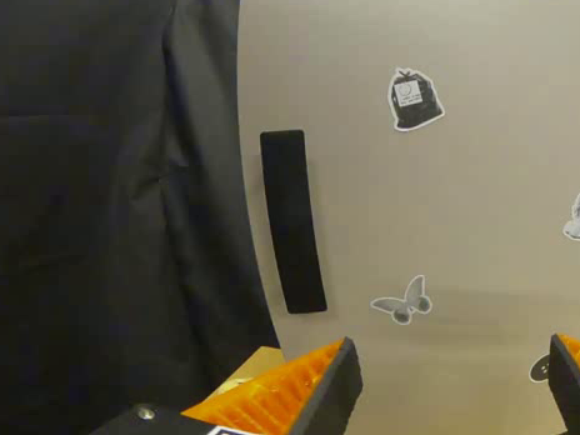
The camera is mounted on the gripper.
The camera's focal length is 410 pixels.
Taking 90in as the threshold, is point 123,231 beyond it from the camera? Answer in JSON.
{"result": false}

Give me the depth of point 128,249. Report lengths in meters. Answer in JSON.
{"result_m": 1.047}

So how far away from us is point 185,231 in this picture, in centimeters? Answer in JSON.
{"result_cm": 111.3}

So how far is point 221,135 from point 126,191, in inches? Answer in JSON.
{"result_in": 12.5}

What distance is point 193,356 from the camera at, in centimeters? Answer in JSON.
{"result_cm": 112.7}

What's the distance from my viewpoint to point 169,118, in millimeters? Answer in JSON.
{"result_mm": 1133}

